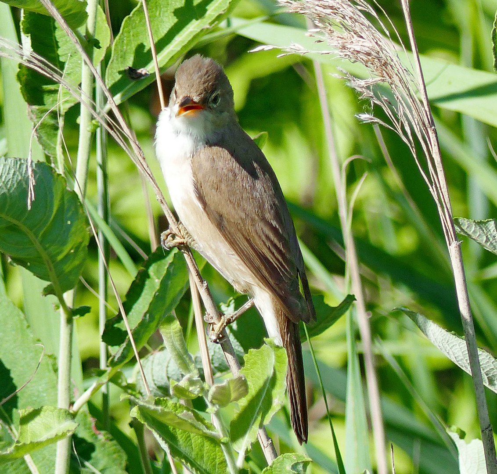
Operator: At what distance from the camera does point (238, 158) appear? [inches]
Robot: approx. 13.0 inches
Operator: At what distance from the camera does the bird at (235, 210) appear? [inches]
Robot: approx. 12.9 inches
Operator: At what distance from the camera does point (264, 201) appear? [inches]
Robot: approx. 12.8 inches
Operator: At what distance from the camera does point (27, 244) appear? [inches]
Robot: approx. 9.3 inches
